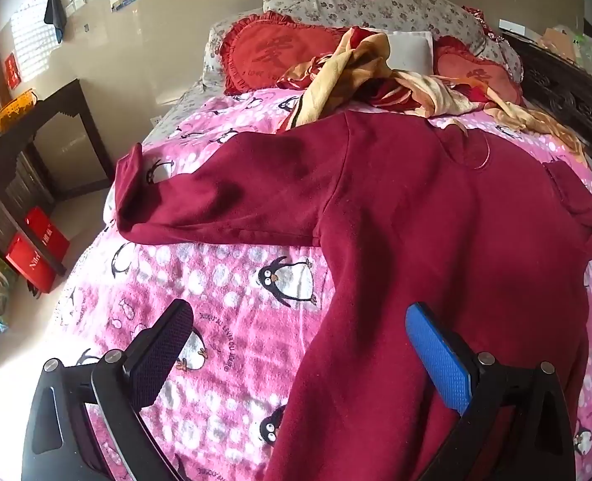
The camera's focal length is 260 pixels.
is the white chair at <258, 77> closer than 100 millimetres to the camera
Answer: White chair not visible.
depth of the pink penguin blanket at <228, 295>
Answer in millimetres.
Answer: 219
